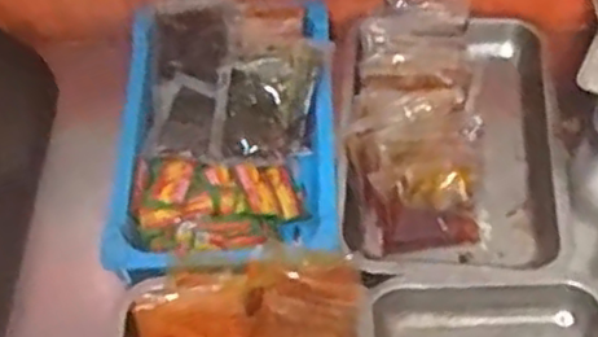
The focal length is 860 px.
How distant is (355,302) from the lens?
0.680 metres

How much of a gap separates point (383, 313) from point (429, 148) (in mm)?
152

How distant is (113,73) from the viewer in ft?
3.142

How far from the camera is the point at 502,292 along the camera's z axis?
724 mm

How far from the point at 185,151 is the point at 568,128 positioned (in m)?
0.379

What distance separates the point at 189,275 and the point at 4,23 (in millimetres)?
398

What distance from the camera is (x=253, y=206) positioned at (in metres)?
0.770

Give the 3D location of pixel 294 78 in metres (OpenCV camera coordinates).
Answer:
(-0.004, -0.087, 0.825)

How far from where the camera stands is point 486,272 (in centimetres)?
72.9

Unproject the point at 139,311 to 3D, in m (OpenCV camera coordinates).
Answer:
(-0.126, 0.112, 0.683)

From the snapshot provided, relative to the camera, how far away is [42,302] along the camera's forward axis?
3.369 ft

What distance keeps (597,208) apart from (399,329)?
0.273m

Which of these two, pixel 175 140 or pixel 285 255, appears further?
pixel 175 140

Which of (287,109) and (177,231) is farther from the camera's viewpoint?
(287,109)

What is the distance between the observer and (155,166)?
0.805 meters

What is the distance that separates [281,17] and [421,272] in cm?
30.2

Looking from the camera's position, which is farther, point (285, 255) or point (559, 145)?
point (559, 145)

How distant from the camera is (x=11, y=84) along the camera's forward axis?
0.861 metres

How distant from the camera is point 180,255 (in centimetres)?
72.6

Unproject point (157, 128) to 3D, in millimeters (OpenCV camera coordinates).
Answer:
(-139, -39, 837)

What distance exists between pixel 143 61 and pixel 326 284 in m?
0.319
